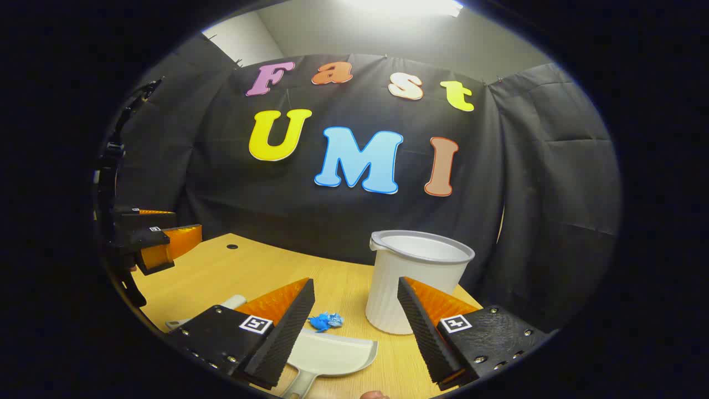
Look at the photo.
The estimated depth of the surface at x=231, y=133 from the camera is 706 millimeters.
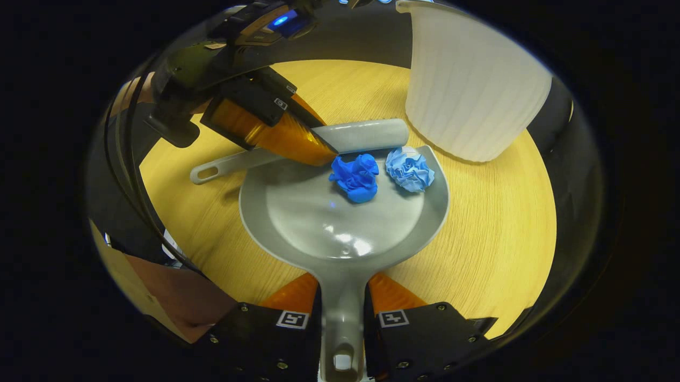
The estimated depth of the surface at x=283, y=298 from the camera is 87 millimeters.
